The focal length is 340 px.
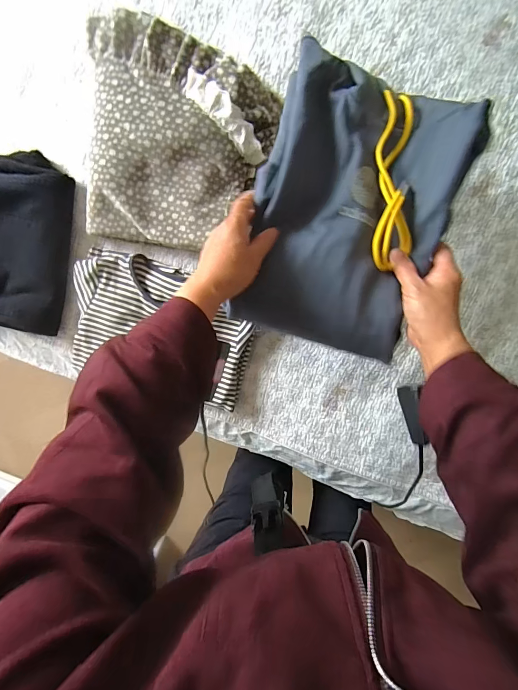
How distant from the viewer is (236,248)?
1.154 ft

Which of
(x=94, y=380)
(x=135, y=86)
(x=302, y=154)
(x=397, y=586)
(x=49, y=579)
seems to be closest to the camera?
(x=49, y=579)

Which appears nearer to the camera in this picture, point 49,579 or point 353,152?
point 49,579

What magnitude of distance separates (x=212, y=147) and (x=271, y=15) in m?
0.241

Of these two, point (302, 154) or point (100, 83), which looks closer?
point (302, 154)

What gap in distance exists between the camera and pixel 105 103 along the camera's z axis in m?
0.494

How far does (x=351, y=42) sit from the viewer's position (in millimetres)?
533

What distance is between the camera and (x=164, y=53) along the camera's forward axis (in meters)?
0.484

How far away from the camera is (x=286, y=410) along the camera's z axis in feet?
2.002

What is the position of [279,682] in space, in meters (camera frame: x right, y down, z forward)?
(0.009, 0.153, 0.155)

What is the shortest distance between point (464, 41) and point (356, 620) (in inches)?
29.89

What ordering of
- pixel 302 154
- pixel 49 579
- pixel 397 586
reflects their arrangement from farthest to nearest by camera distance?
pixel 302 154 > pixel 397 586 > pixel 49 579

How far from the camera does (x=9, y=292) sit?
0.558 metres

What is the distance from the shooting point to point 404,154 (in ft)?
1.304

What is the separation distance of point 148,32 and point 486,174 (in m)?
0.548

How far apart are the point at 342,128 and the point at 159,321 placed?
0.977 feet

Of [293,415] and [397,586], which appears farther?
[293,415]

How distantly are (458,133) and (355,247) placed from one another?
15.6 cm

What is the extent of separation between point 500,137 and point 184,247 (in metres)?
0.530

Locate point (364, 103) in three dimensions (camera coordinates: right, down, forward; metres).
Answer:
(0.118, -0.269, 0.380)

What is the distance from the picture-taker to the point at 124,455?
0.784 ft

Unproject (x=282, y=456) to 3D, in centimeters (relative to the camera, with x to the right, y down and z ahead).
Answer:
(4.4, 21.2, 65.1)

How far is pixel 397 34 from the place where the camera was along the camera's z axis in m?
0.530
